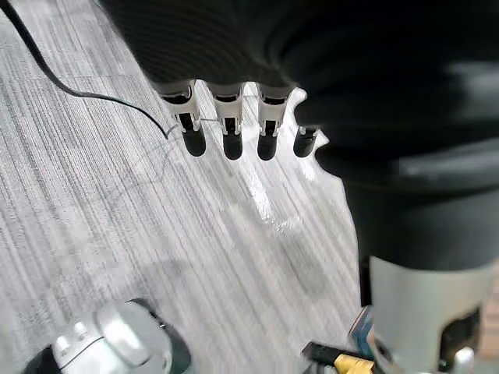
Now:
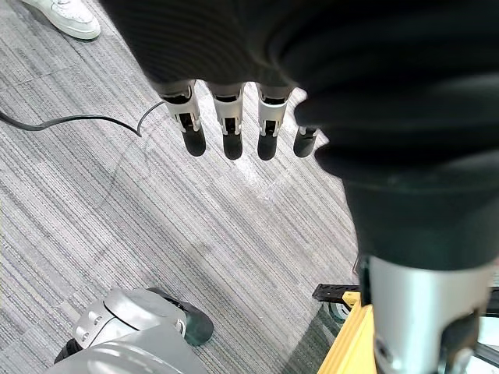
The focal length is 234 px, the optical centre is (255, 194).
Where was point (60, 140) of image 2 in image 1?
[99, 134]
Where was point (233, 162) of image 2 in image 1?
[250, 192]
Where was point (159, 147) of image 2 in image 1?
[186, 162]
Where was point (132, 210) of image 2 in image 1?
[144, 214]
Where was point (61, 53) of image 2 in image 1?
[125, 62]
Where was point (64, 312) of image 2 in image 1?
[43, 301]
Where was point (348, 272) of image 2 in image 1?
[343, 336]
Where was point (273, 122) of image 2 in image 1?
on the gripper
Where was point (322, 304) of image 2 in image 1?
[310, 364]
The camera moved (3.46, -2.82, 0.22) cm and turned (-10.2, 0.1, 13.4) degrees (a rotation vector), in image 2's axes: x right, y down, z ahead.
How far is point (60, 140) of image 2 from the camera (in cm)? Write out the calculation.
Match in image 1: (99, 134)
Lens distortion: small
Corrected for the turn = (99, 134) rotated by (10.2, -0.1, -13.4) degrees = (76, 128)
Disparity in x = 76 - 60 = 16 px
Pixels from centre = 76 - 255 = -179 px
Depth = (focal length * move right - pixels from centre * move ahead) / disparity = (234 * 3.46 - (-179) * 0.22) / 16 = (809.64 - (-39.38)) / 16 = 849.02 / 16 = 53.1 cm
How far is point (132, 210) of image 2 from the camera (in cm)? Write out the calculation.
Match in image 1: (144, 214)
Lens distortion: small
Corrected for the turn = (144, 214) rotated by (10.2, -0.1, -13.4) degrees = (147, 198)
Disparity in x = 147 - 132 = 15 px
Pixels from centre = 147 - 255 = -108 px
Depth = (focal length * move right - pixels from centre * move ahead) / disparity = (234 * 3.46 - (-108) * 0.22) / 15 = (809.64 - (-23.76)) / 15 = 833.4 / 15 = 55.6 cm
